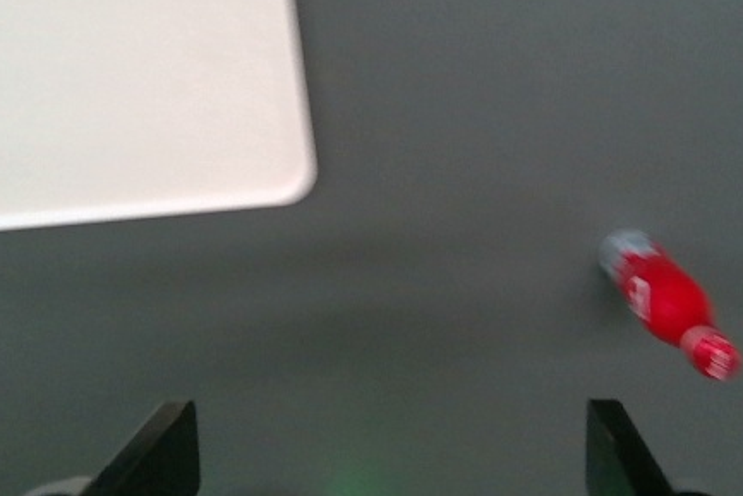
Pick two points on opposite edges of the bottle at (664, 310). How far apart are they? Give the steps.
Real size ≈ 4.9 cm
Edges: (647, 328), (693, 282)
Apparent size = √((693 − 647)² + (328 − 282)²) = 65 px
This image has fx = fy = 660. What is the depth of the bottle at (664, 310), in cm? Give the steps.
Depth = focal length × real size ÷ apparent size = 660 × 4.9 ÷ 65 = 49.8 cm
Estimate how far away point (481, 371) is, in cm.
62.6
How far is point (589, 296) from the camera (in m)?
0.611
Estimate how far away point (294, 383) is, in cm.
62.0
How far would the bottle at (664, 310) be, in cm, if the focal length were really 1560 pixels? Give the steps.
Depth = focal length × real size ÷ apparent size = 1560 × 4.9 ÷ 65 = 117.6 cm
